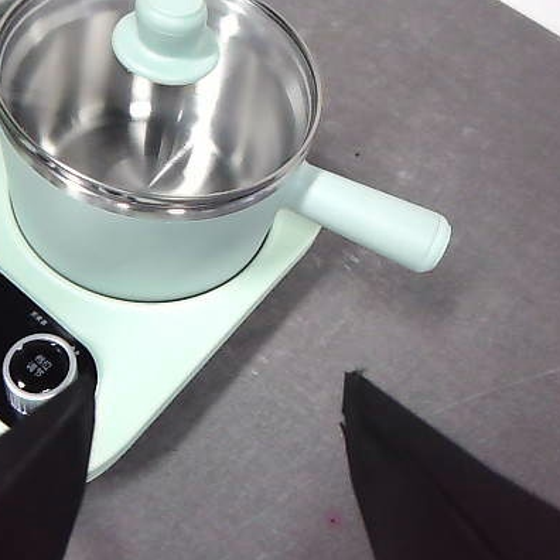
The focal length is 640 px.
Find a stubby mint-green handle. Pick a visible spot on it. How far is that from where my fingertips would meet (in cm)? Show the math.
Where the fingertips would meet: at (222, 396), depth: about 12.3 cm
Stubby mint-green handle: at (396, 228), depth: about 31.7 cm
Forward = object depth - fingertip depth = 31.7 - 12.3 = 19.4 cm
Right of the fingertips: about 8.8 cm
Down from the fingertips: about -3.7 cm
Distance = sqrt(forward^2 + right^2 + down^2) = sqrt(19.4^2 + 8.8^2 + (-3.7)^2) = 21.6 cm
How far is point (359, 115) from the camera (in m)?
0.527
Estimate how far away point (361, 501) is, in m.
0.110
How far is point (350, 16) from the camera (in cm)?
59.6
